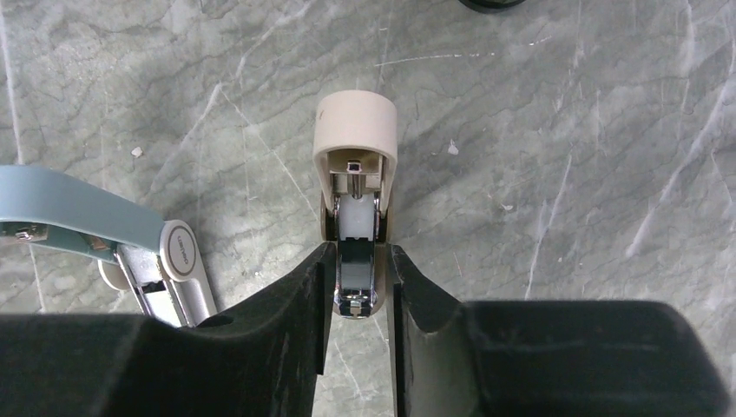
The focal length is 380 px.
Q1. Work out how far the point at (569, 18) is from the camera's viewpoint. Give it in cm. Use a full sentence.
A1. The point at (569, 18) is at a depth of 14.9cm.

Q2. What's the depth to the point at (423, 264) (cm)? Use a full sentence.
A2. The point at (423, 264) is at a depth of 17.5cm.

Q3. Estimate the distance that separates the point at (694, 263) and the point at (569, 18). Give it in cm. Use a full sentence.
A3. Going straight from the point at (694, 263) to the point at (569, 18) covers 13.0cm.

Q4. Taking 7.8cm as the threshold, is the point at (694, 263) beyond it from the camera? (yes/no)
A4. Yes

